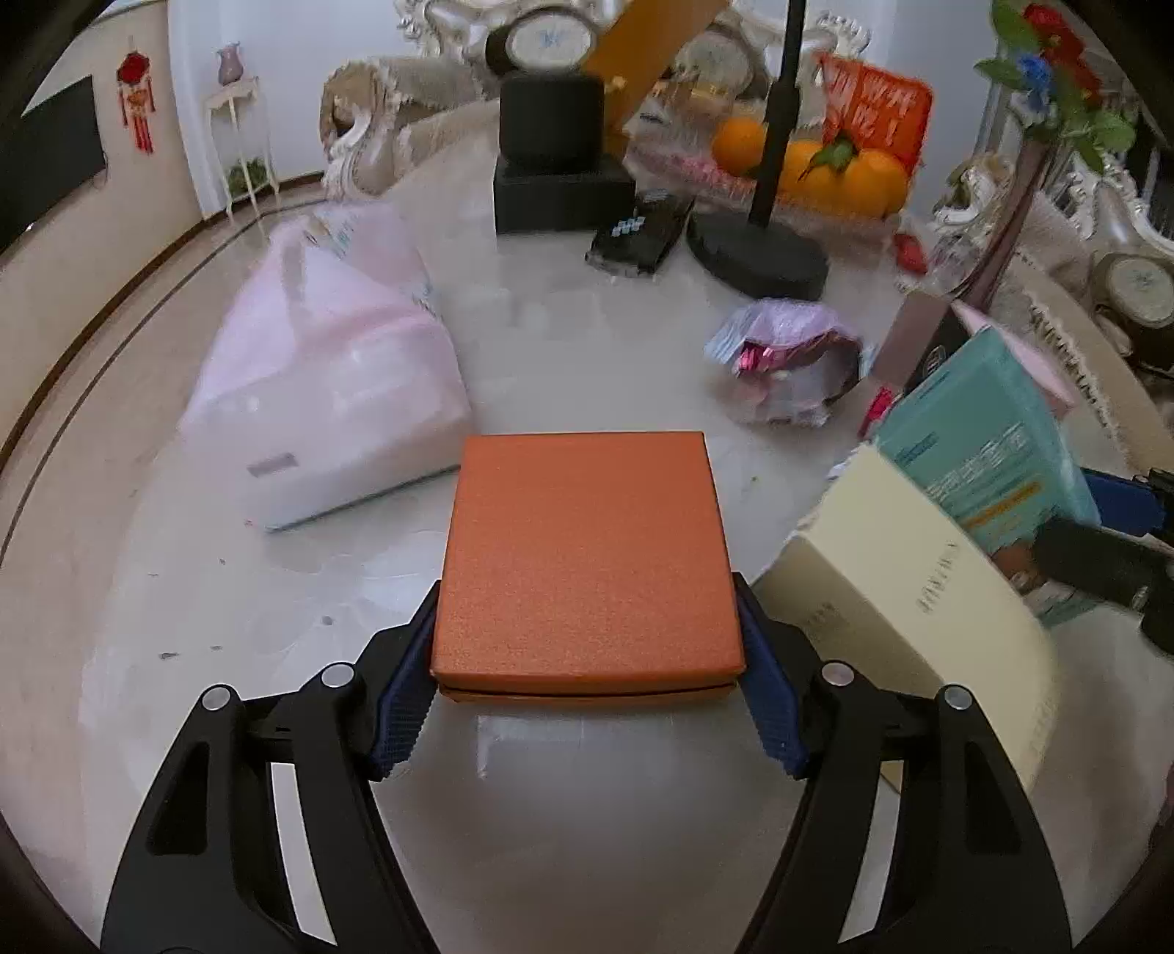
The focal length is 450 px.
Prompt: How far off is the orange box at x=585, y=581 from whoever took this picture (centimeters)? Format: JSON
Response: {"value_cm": 9.2}

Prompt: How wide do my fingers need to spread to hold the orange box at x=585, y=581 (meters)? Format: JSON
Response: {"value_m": 0.063}

